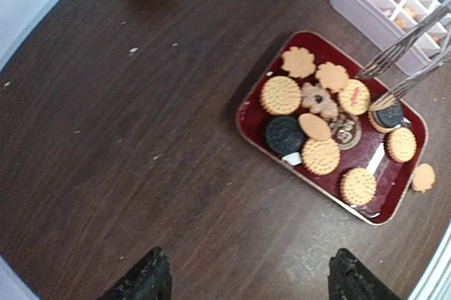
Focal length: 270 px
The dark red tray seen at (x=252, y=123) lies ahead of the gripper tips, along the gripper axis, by 22.7 cm.
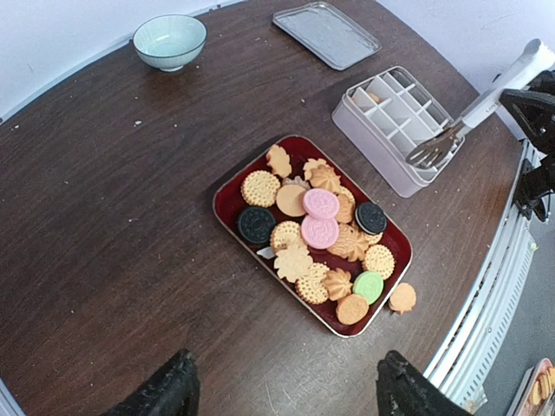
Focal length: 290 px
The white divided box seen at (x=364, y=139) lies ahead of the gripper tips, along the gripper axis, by 35.9 cm.
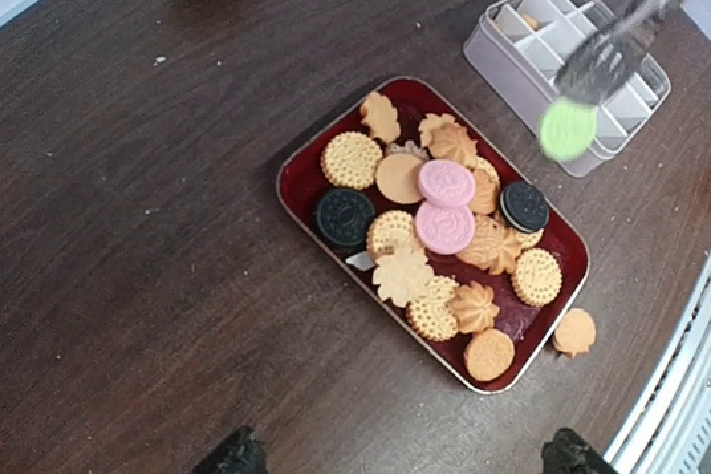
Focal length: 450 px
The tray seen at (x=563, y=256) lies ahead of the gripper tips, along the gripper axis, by 26.9 cm.
